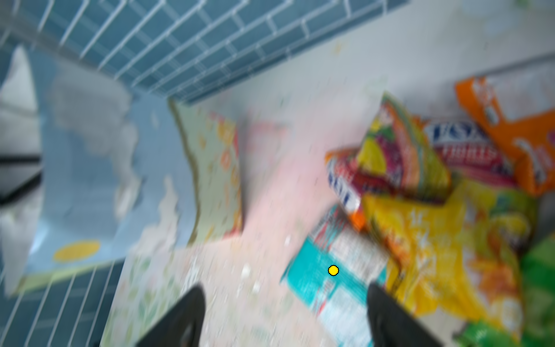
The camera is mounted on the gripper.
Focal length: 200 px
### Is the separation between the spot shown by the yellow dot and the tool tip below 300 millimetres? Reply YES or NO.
YES.

